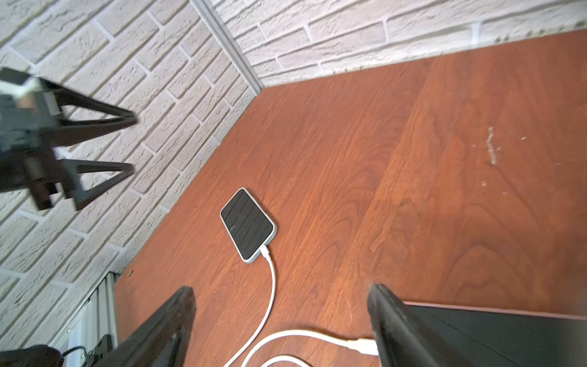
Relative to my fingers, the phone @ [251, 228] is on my left.
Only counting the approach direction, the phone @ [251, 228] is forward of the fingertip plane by 23.0 cm.
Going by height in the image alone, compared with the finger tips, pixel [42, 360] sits lower.
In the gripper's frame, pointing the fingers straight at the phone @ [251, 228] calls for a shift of 5.9 cm left and 14.9 cm down.
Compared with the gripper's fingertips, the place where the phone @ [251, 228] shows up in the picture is higher.
